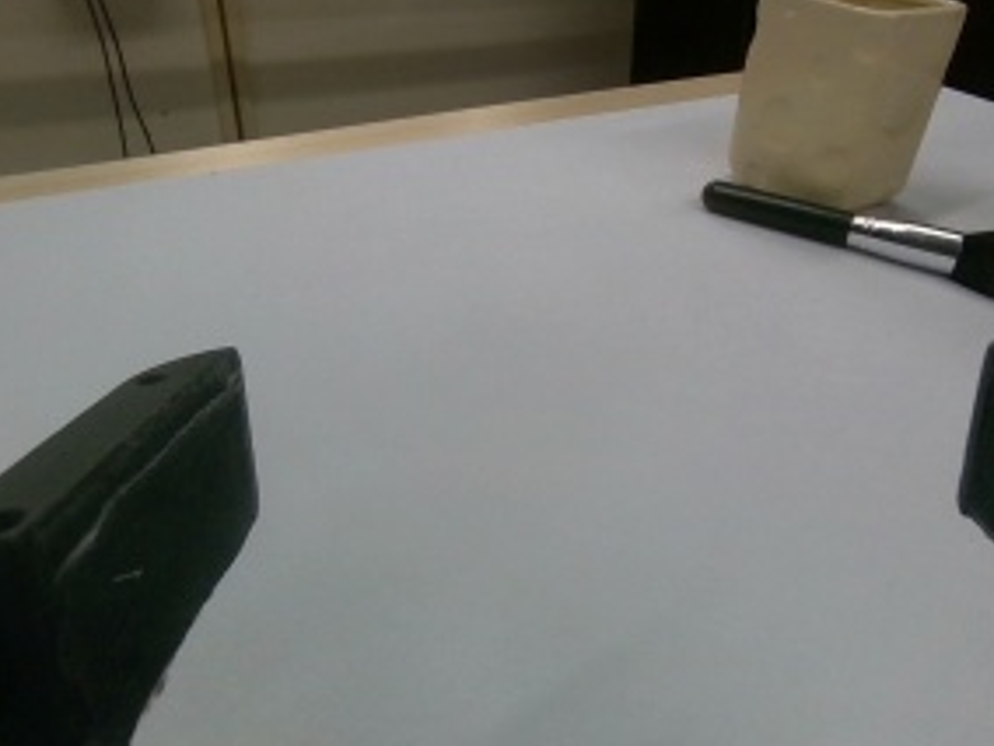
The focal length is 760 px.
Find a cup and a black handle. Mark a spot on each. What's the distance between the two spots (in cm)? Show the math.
Cup: at (855, 36), depth ≈ 35.6 cm
Black handle: at (792, 215), depth ≈ 38.9 cm
Difference across the image ≈ 8.2 cm
Depth difference = 38.9 - 35.6 = 3.3 cm
Total distance = sqrt(difference across the image^2 + depth difference^2) = sqrt(8.2^2 + 3.3^2) = 8.8 cm
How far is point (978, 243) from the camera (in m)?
0.351
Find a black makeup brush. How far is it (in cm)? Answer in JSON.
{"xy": [992, 260], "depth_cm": 34.7}
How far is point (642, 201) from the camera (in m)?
0.418
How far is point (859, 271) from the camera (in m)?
0.367
